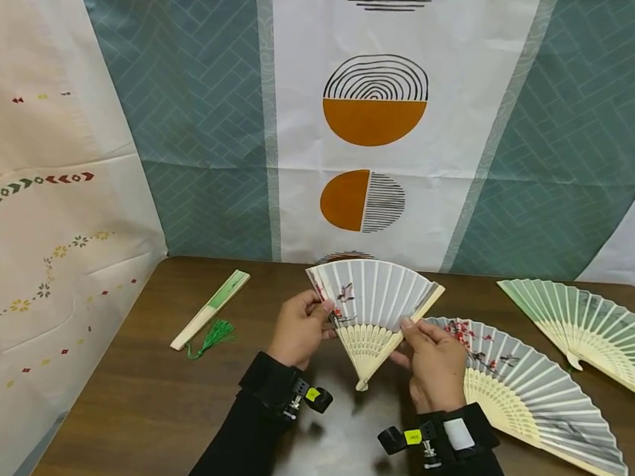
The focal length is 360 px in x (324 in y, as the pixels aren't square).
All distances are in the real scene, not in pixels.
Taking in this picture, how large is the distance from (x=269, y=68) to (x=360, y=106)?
145 millimetres

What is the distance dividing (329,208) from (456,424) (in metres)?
0.415

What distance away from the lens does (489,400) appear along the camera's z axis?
551 mm

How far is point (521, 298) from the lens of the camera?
71.6 centimetres

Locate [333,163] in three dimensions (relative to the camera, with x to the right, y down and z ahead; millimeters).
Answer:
(27, -139, 616)

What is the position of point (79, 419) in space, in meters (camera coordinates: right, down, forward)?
(-0.358, 0.304, 0.528)

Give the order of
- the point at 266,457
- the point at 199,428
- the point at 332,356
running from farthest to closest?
the point at 332,356
the point at 199,428
the point at 266,457

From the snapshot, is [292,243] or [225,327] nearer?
[225,327]

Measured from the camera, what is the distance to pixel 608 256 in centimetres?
71.0

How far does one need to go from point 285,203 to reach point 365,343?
31.2cm

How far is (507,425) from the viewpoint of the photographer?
0.521m

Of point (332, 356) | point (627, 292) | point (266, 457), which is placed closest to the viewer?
point (266, 457)

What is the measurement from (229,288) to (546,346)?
22.34 inches

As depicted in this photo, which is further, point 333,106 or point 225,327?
point 225,327

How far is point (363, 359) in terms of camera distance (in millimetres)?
516

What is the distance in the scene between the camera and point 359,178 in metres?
0.629

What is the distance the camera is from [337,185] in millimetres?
642

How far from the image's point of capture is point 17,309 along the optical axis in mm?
540

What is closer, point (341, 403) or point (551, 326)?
point (341, 403)

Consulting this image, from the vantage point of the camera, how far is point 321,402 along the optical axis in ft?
1.533

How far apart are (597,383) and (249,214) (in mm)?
641

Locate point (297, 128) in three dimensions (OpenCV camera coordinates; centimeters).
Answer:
(-3.2, -19.3, 57.4)

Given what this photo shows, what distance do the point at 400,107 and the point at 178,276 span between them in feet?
1.835
